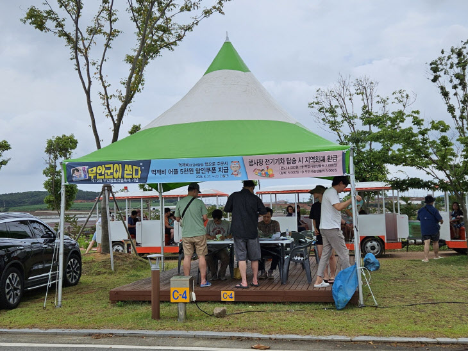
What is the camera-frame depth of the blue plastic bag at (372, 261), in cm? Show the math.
Edges: (371, 253), (371, 271)
Real size parallel to the image plane ≈ 29.5 cm
Apparent size = 271 - 253 = 18 px
Focal length ≈ 460 px
Depth = focal length * real size / apparent size = 460 * 29.5 / 18 = 753.9 cm
